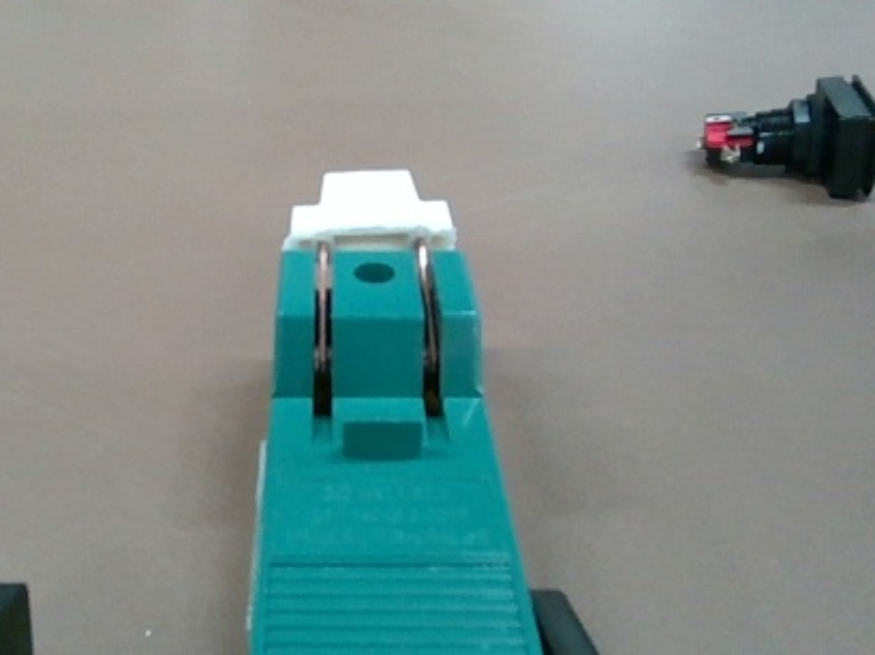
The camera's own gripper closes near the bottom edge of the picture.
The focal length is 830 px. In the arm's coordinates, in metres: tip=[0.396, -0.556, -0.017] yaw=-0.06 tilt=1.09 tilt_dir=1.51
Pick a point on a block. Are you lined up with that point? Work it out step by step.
Block: pixel (386, 506)
Going straight down, the gripper lands at: (273, 635)
Gap right in the picture ≈ 0.021 m
Gap up in the picture ≈ -0.003 m
Picture right, in the arm's axes = (cos(yaw), sin(yaw)) = (cos(-0.06), sin(-0.06)) = (0.998, -0.060)
Picture up, in the arm's axes = (-sin(yaw), cos(yaw)) = (0.060, 0.998)
Move = gap right × picture right + gap up × picture up = 0.021 × (0.998, -0.060) + (-0.003) × (0.060, 0.998) = (0.021, -0.004) m
Target = tip + move = (0.396, -0.556) + (0.021, -0.004) = (0.417, -0.560) m
Distance to move = √(0.021² + (-0.004)²) = 0.021 m
Lined up (within 0.02 m)? 0.021 ≥ 0.02, so no
